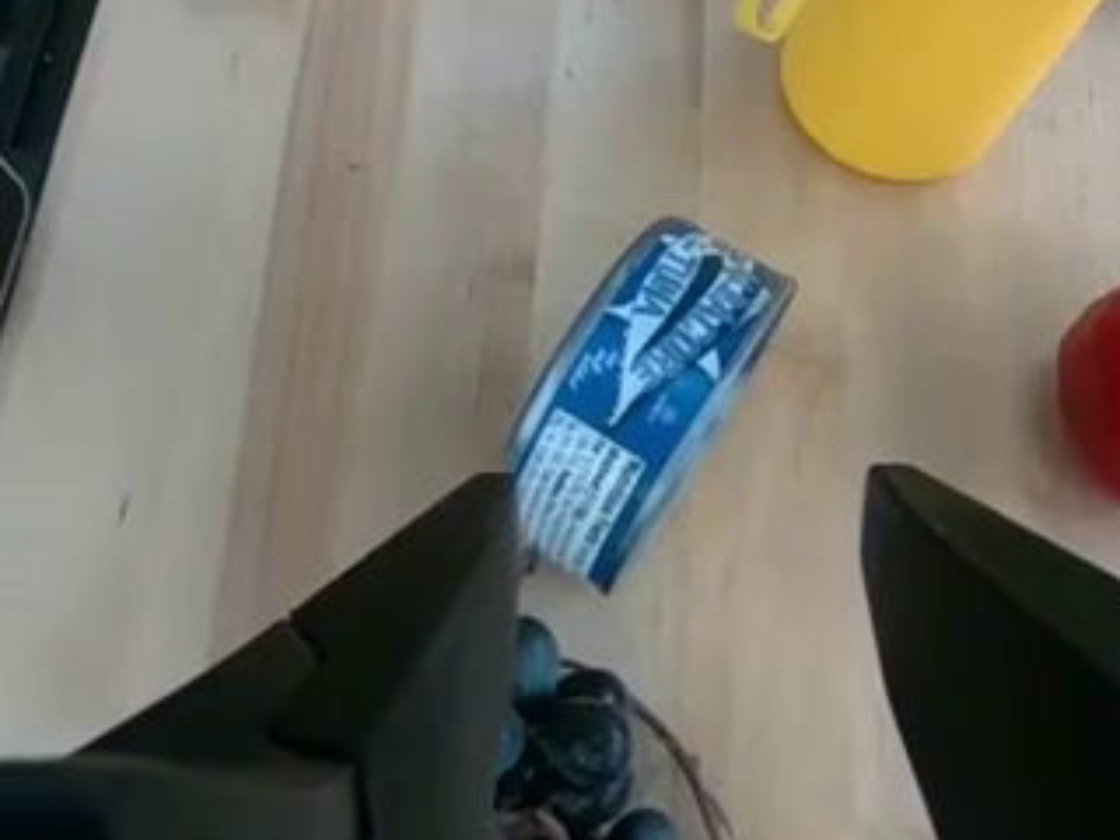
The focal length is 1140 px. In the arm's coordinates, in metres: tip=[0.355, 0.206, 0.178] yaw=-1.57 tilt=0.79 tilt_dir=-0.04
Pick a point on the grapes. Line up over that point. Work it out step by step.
Grapes: at (586, 810)
Spot straight below the gripper: (632, 712)
Gap right in the picture ≈ -0.010 m
Gap up in the picture ≈ -0.020 m
Picture right, in the arm's axes = (cos(yaw), sin(yaw)) = (cos(-1.57), sin(-1.57)) = (0.001, -1.000)
Picture up, in the arm's axes = (-sin(yaw), cos(yaw)) = (1.000, 0.001)
Move = gap right × picture right + gap up × picture up = -0.010 × (0.001, -1.000) + (-0.020) × (1.000, 0.001) = (-0.020, 0.010) m
Target = tip + move = (0.355, 0.206) + (-0.020, 0.010) = (0.335, 0.216) m
Distance to move = √((-0.020)² + 0.010²) = 0.022 m
Lined up before the move (within 0.02 m)? 0.022 ≥ 0.02, so no
